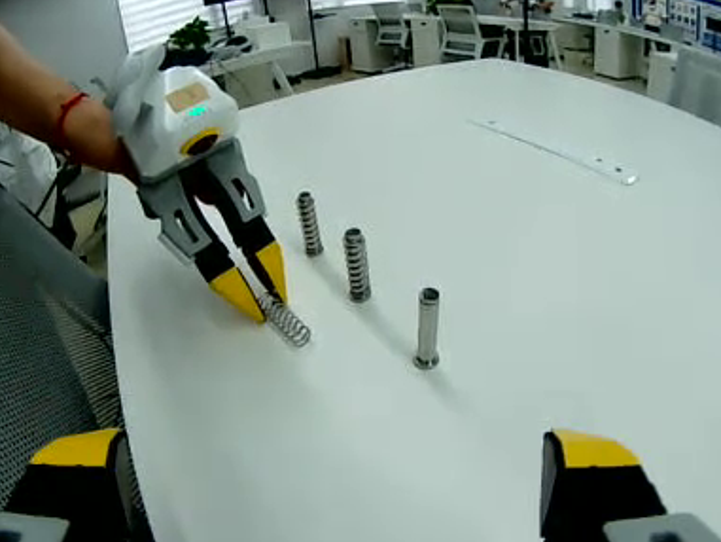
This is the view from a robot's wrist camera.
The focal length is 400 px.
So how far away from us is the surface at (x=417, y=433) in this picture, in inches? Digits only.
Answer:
8.6
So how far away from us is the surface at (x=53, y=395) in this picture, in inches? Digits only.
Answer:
8.9
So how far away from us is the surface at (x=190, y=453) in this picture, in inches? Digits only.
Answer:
8.3
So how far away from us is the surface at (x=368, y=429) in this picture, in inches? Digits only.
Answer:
8.8
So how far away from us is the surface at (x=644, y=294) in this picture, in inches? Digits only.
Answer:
10.9
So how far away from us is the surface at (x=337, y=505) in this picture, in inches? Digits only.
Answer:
7.3
